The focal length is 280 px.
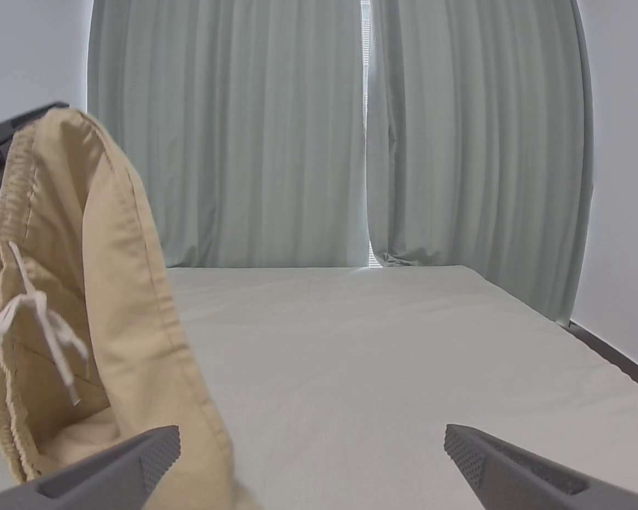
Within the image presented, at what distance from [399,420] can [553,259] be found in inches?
61.88

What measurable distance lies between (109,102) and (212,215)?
0.88 metres

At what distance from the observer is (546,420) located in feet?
1.23

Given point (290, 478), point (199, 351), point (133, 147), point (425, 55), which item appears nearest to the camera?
point (290, 478)

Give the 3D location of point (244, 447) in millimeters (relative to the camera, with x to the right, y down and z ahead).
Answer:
(-115, 294, 372)

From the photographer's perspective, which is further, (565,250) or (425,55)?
(565,250)

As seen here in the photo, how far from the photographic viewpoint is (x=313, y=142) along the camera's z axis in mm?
1349

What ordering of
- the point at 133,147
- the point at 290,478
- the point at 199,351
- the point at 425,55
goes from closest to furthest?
the point at 290,478 → the point at 199,351 → the point at 425,55 → the point at 133,147

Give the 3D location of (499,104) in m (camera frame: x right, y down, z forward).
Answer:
(0.939, -0.805, 1.274)

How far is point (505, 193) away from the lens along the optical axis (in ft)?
4.46

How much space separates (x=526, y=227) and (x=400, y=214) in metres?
0.73

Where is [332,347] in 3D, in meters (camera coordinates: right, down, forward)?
(0.034, 0.225, 0.674)

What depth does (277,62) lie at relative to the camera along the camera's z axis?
125.6 cm

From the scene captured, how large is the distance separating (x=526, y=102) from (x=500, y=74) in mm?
200

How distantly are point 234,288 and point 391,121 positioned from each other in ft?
3.49

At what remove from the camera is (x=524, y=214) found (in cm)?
136.6

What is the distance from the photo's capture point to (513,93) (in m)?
1.22

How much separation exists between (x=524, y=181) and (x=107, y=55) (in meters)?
2.35

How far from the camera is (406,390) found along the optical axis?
50.4 centimetres

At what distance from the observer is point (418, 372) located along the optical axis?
1.841 feet

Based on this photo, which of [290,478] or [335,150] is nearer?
[290,478]

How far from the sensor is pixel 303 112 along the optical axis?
131.7cm
